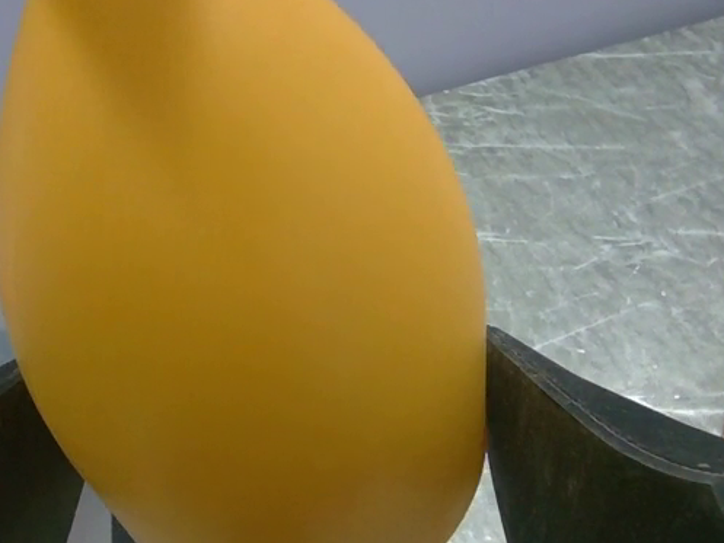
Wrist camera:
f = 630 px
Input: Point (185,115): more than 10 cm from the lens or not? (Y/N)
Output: N
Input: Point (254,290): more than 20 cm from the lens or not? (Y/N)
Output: N
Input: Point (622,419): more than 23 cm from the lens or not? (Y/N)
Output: N
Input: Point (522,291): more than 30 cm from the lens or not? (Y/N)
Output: Y
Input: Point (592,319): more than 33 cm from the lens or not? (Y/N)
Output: Y
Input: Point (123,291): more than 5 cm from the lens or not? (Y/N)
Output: Y
